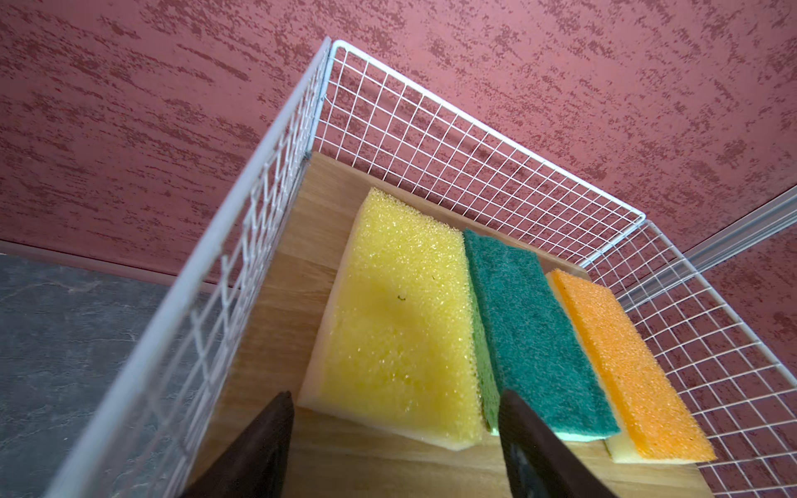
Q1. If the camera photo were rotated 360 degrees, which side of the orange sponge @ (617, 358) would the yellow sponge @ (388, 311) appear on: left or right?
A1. left

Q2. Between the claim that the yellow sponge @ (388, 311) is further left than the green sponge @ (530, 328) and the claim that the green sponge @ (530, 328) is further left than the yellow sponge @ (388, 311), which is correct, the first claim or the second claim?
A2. the first claim

